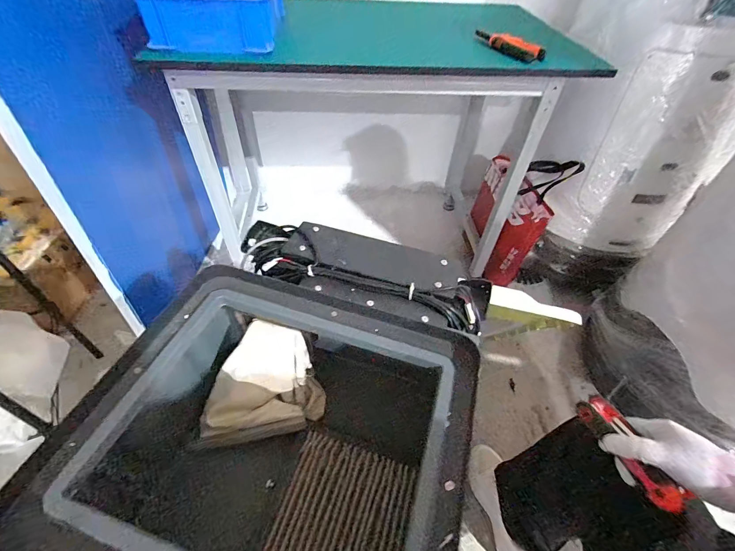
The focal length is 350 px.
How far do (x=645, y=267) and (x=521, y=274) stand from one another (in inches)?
18.67

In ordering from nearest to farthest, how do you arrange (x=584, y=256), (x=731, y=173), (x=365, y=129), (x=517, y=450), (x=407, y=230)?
(x=731, y=173) → (x=517, y=450) → (x=584, y=256) → (x=365, y=129) → (x=407, y=230)

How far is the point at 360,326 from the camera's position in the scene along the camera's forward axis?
0.470 metres

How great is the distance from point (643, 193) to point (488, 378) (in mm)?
746

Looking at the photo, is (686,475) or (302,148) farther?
(302,148)

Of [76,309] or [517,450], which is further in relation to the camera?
[76,309]

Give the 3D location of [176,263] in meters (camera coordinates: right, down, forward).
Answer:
(-0.678, -0.043, 1.253)

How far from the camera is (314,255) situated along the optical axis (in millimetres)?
536

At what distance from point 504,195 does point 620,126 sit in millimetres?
353

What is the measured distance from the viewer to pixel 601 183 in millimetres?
1104

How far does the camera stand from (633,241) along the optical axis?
1.203 meters

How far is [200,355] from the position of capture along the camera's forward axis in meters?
0.554

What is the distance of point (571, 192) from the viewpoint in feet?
3.721

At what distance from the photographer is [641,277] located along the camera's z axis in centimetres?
99.1

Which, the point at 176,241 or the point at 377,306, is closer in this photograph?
the point at 377,306

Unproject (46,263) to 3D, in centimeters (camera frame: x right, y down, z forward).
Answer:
(-95.3, -3.6, 104.6)

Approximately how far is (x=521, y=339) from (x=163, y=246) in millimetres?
1265

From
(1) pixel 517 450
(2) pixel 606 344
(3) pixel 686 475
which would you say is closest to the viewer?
(3) pixel 686 475

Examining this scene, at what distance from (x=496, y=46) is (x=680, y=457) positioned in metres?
0.881

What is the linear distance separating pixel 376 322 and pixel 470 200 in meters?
1.267

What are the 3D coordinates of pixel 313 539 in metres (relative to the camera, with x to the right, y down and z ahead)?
(-0.067, 0.331, 0.441)

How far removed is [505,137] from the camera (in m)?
1.609

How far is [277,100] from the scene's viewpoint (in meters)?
1.383
